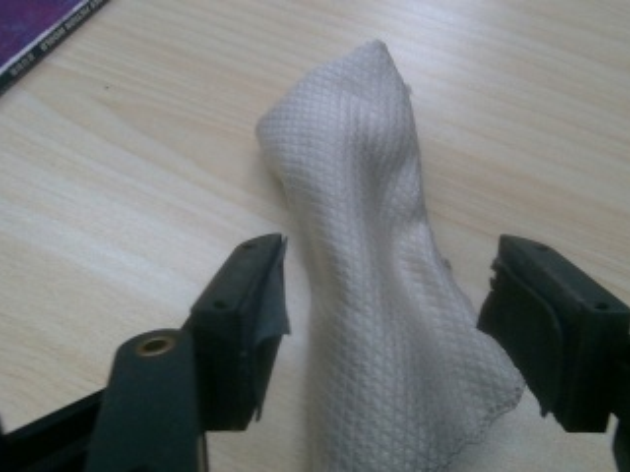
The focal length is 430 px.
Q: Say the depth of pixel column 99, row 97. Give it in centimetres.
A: 17.9
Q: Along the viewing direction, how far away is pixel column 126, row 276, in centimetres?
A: 14.3
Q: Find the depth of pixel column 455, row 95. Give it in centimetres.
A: 18.6
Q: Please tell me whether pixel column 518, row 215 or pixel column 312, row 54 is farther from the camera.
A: pixel column 312, row 54
